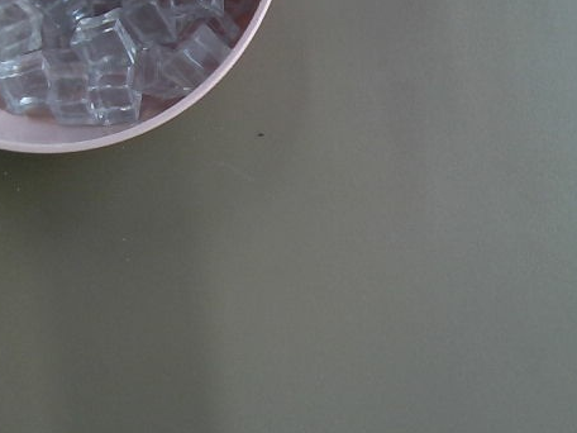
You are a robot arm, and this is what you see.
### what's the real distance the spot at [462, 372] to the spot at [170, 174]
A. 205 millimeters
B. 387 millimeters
A. 205 millimeters

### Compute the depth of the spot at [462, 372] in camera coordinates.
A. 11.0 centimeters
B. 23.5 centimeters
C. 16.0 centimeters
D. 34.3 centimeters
D. 34.3 centimeters

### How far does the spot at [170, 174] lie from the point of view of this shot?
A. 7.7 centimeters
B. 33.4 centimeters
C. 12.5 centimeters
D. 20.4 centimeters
B. 33.4 centimeters

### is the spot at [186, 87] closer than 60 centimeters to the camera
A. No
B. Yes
B. Yes

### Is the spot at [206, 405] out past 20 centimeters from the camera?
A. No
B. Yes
B. Yes

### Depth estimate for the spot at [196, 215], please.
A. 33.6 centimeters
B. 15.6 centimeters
A. 33.6 centimeters

